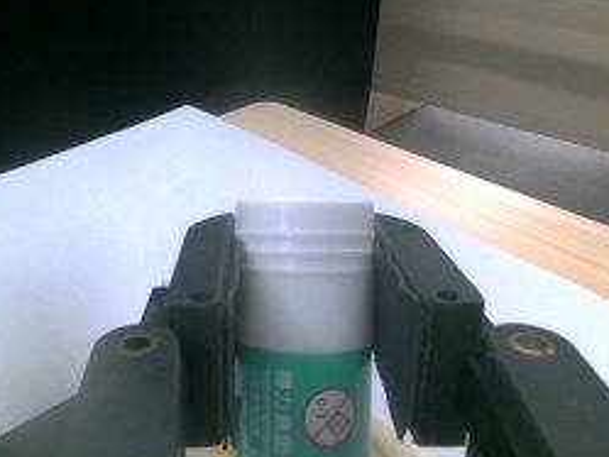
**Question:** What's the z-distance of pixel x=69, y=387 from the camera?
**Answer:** 24.1cm

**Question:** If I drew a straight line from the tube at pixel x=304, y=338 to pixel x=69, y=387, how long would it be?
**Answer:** 19.7cm

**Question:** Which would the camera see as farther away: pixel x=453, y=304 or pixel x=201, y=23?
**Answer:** Pixel x=201, y=23

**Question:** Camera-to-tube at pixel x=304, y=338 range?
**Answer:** 8.9cm

